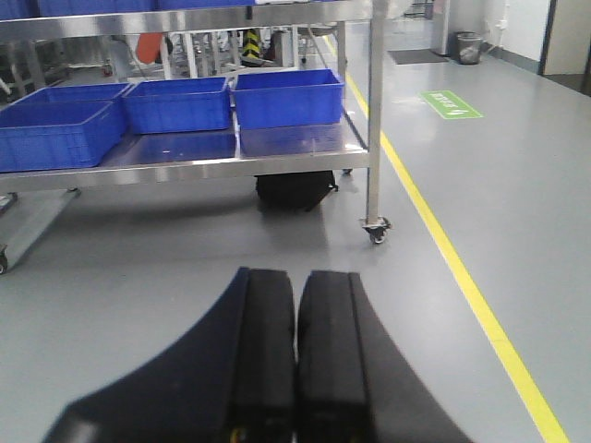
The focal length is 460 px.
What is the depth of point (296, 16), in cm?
133.6
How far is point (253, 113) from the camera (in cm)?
187.2
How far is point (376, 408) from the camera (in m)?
0.072
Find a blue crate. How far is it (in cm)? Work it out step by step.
Pixel: (290, 97)
Edge pixels: (235, 102), (342, 95)
Size in pixels = √((342 − 235)² + (102 − 95)²) = 107 px
Real size ≈ 43.4 cm
Distance from the camera = focal length × real size / size in pixels = 460 × 43.4 / 107 = 186.6 cm
